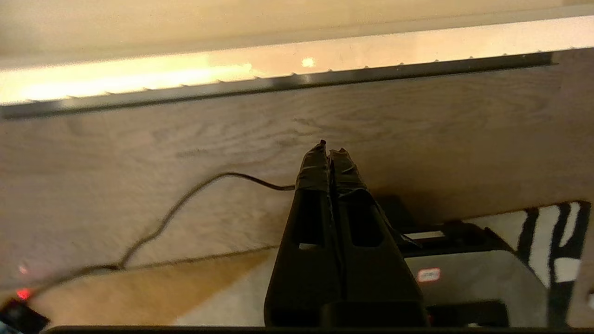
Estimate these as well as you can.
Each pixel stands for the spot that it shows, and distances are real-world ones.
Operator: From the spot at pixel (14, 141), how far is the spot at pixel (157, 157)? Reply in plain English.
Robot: From the spot at pixel (14, 141) to the spot at pixel (157, 157) it is 252 mm.
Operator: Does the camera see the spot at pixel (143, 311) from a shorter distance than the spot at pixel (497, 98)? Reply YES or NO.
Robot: NO
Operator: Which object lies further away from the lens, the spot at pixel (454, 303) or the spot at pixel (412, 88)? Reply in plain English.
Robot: Of the spot at pixel (454, 303) and the spot at pixel (412, 88), the more remote from the camera is the spot at pixel (412, 88).
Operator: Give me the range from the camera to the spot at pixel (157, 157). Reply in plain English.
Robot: The spot at pixel (157, 157) has a depth from the camera of 585 mm.
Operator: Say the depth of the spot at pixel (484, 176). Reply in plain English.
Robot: The spot at pixel (484, 176) is at a depth of 618 mm.
